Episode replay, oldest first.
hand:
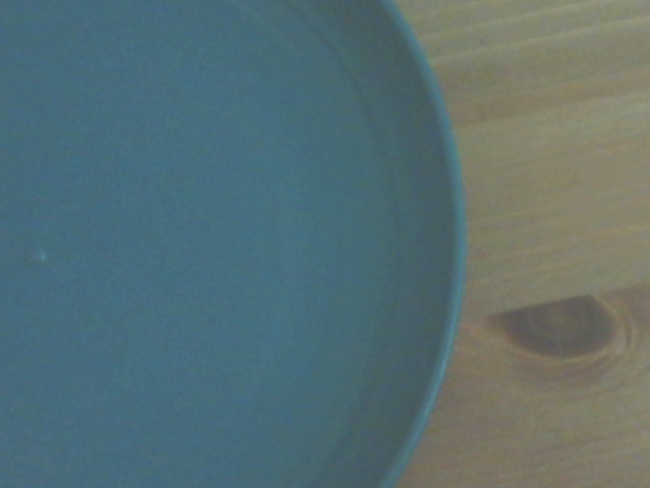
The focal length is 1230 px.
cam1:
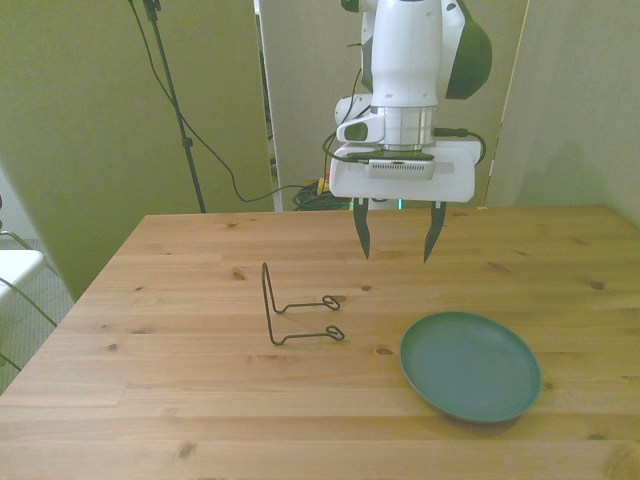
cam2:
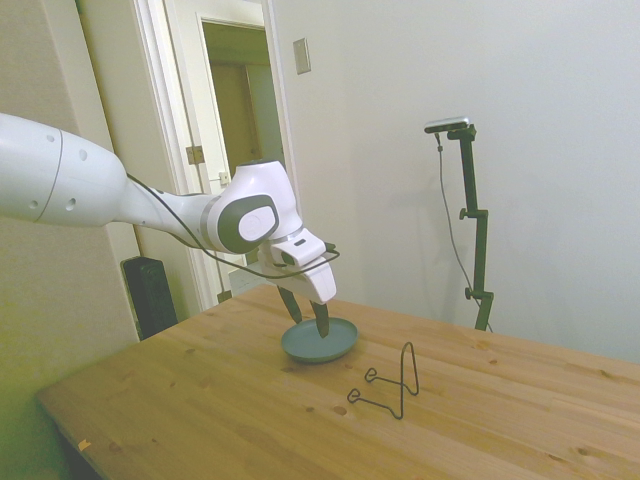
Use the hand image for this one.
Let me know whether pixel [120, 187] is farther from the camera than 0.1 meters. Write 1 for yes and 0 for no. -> 1
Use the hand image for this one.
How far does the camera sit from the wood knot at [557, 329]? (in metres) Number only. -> 0.276
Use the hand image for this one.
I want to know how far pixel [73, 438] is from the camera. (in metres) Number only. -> 0.272
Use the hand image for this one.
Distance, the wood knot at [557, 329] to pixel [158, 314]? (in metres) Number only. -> 0.090
